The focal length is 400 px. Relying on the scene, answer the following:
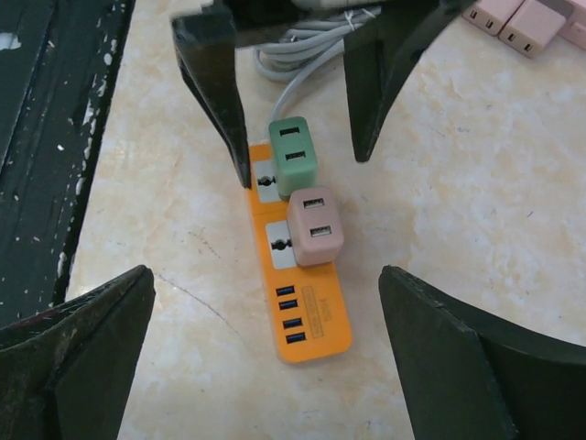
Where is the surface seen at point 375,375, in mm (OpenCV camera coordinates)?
(58, 110, 281)

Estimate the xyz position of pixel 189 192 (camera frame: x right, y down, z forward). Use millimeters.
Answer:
(-83, -22, 316)

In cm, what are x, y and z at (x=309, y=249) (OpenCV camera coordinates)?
(1.0, 1.7, 23.2)

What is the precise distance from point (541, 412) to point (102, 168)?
0.328 metres

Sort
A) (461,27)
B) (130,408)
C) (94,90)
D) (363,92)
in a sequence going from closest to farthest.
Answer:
(363,92) → (130,408) → (94,90) → (461,27)

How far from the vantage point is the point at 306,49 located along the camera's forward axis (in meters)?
0.339

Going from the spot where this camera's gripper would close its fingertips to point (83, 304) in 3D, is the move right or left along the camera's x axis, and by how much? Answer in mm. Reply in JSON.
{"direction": "left", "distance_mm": 46}

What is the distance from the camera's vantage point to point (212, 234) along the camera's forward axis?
12.04 inches

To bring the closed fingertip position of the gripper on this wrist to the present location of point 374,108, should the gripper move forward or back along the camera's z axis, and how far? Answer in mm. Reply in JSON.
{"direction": "forward", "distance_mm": 72}

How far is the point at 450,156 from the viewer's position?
0.347 meters

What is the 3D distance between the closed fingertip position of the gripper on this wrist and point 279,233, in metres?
0.128

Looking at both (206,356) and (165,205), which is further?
(165,205)

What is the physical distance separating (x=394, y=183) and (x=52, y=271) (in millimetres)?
275

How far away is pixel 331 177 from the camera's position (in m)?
0.331

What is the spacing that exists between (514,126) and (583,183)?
0.248 feet

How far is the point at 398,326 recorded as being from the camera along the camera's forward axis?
0.128m

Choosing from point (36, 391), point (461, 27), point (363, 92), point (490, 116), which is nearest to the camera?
point (36, 391)

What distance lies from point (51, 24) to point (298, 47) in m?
0.230

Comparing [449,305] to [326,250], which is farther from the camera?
[326,250]

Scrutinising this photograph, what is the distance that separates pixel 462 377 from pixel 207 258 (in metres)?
0.236

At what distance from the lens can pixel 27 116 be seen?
32.2 cm

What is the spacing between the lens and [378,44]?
20.2cm

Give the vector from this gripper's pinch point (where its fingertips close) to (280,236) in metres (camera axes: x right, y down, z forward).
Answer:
(0.001, -0.010, 0.127)

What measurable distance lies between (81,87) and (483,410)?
0.374 metres

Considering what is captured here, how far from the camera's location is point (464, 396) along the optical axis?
8.5 centimetres

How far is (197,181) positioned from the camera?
0.319 meters

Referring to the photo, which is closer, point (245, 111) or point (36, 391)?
point (36, 391)
